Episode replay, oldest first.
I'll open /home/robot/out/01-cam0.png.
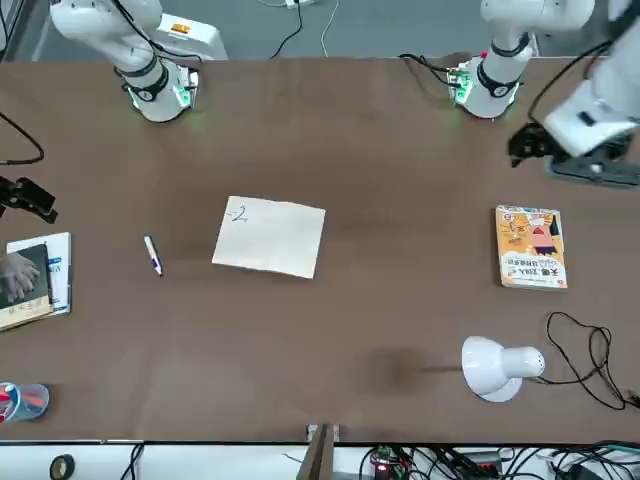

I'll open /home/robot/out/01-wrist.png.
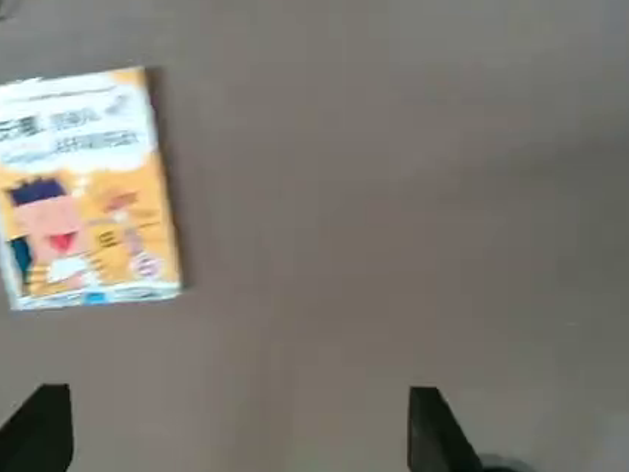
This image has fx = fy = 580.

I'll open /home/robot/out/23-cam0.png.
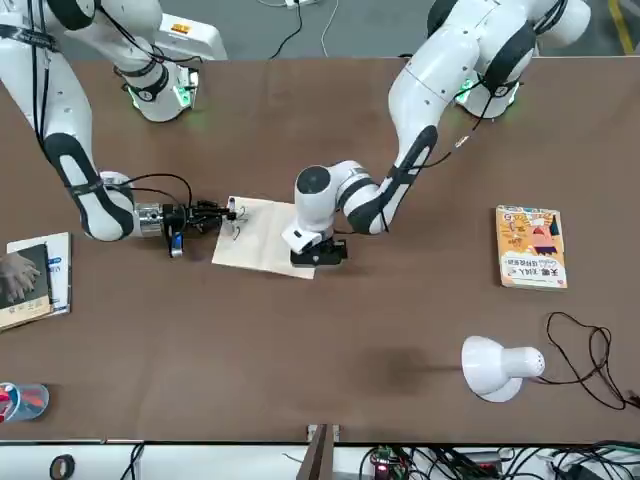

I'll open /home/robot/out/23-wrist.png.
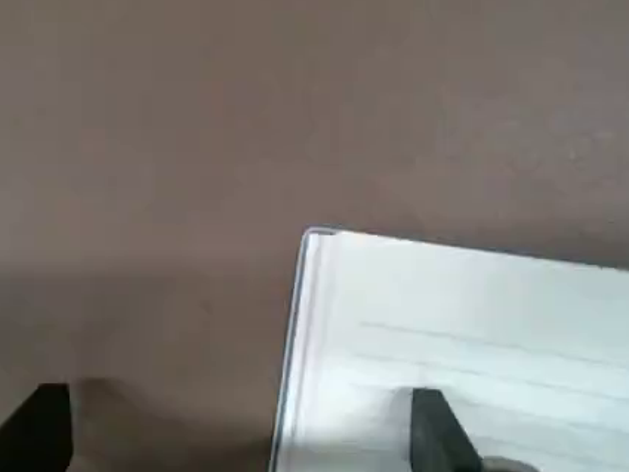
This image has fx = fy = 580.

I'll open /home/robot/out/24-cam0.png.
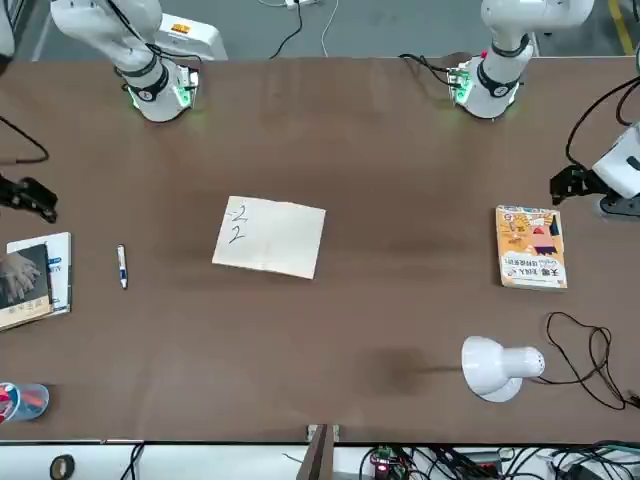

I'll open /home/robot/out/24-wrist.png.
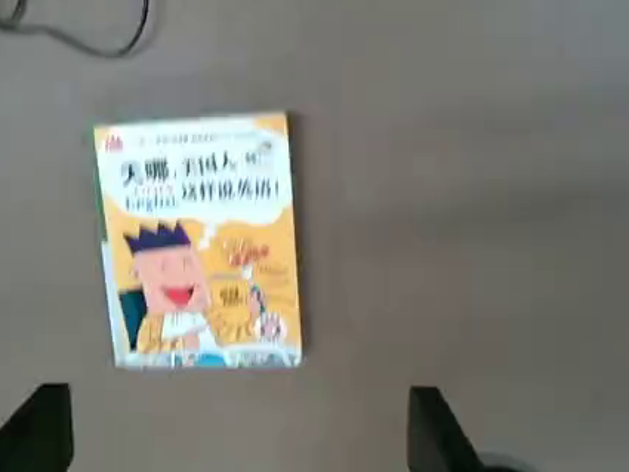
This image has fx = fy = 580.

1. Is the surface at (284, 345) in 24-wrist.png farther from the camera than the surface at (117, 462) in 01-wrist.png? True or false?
false
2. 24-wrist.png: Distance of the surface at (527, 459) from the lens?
0.605 metres
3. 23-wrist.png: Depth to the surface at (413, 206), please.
0.154 metres
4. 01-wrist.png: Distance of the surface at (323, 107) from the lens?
0.569 metres
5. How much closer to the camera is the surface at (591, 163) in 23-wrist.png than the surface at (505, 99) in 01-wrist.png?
0.418 metres
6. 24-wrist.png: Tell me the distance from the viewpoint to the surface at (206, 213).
0.515 metres
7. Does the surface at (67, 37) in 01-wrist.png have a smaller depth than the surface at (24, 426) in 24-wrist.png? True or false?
false
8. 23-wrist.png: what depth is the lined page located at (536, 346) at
0.147 metres
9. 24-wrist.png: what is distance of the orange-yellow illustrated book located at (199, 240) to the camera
0.522 metres
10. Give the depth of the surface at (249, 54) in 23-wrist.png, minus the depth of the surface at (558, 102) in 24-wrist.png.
-0.365 metres
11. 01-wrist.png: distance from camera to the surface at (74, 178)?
0.553 metres
